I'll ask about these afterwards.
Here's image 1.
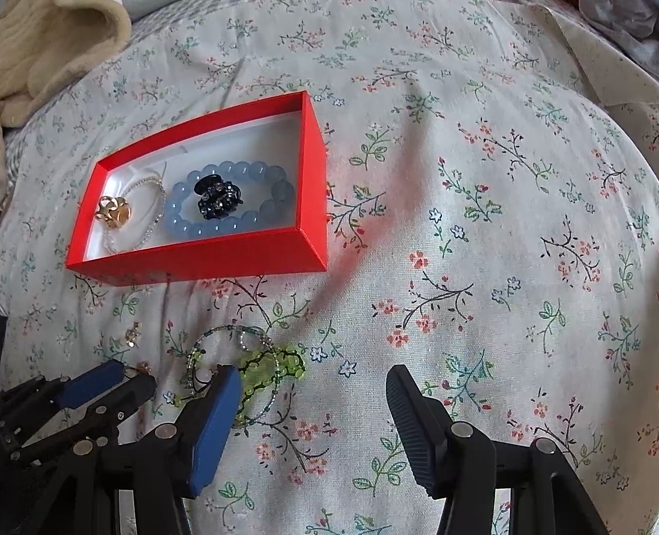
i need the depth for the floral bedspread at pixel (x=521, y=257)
About 16 centimetres.

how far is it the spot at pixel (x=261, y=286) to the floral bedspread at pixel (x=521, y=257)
About 16 centimetres.

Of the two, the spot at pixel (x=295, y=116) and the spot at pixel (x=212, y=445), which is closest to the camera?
The spot at pixel (x=212, y=445).

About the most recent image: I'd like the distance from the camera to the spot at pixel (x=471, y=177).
About 19 centimetres.

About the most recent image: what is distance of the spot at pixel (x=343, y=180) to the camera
About 20 centimetres.

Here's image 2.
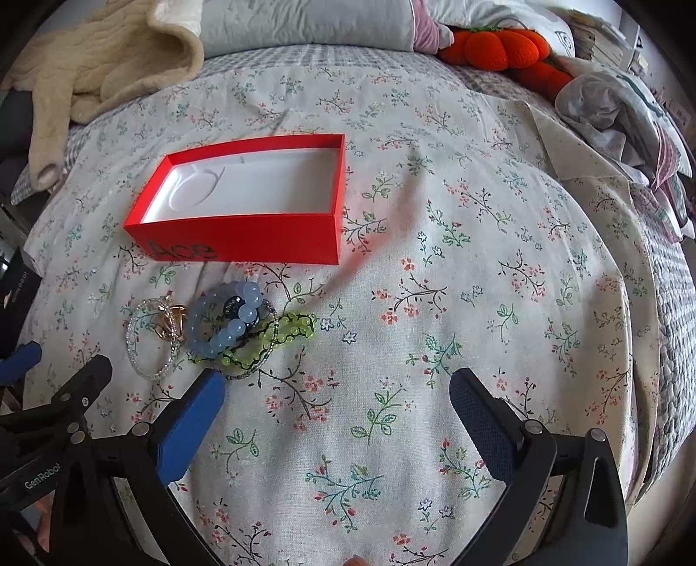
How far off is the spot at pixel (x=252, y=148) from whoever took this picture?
About 20 centimetres.

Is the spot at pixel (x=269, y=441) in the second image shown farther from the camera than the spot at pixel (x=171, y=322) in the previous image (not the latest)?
No.

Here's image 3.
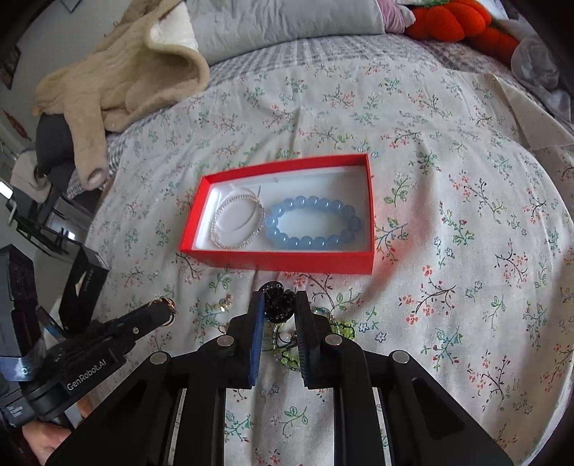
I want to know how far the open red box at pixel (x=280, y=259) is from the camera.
About 18 centimetres.

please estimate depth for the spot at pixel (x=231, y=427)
About 16 centimetres.

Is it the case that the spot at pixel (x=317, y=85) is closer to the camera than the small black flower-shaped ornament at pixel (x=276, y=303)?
No.

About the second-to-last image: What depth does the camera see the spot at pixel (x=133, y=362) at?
About 17 centimetres.

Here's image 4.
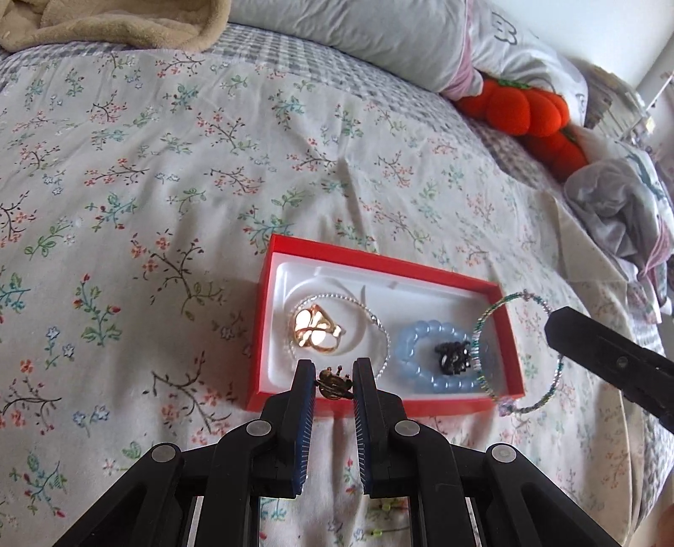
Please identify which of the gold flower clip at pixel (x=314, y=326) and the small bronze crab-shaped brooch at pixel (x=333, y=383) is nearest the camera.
The small bronze crab-shaped brooch.

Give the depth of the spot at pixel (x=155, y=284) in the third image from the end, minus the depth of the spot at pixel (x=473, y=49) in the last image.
-38 centimetres.

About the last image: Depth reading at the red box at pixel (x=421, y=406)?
About 17 centimetres.

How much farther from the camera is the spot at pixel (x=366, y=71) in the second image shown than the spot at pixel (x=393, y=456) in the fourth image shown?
27 centimetres.

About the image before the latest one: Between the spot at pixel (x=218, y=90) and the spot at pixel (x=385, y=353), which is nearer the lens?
The spot at pixel (x=385, y=353).

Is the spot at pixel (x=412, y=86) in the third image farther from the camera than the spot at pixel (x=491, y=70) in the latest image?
No.

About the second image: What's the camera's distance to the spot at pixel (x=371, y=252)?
About 21 centimetres.

